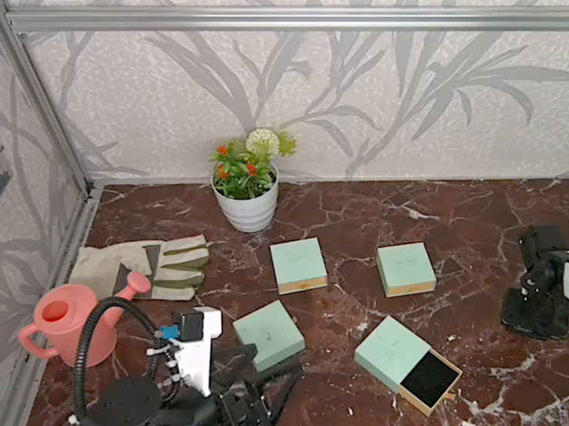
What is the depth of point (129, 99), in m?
1.111
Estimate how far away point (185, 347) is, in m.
0.601
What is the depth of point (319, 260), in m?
1.059
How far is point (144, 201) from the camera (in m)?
1.206
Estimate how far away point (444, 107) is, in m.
1.142
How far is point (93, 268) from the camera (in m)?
1.086
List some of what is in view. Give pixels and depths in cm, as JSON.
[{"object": "mint jewelry box", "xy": [406, 270], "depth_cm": 105.5}, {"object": "beige gardening gloves", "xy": [174, 267], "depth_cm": 107.6}, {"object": "potted plant white pot", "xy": [257, 213], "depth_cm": 109.5}]
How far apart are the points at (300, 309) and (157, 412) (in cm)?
52.5
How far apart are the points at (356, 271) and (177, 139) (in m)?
0.473
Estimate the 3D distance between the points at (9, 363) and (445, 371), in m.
0.763
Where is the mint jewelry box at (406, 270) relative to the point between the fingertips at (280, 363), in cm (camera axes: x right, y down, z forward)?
20.5, -8.9, 36.8
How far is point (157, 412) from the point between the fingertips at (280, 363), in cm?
19.5
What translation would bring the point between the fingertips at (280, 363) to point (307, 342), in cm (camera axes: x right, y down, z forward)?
2.3, 3.0, 28.6
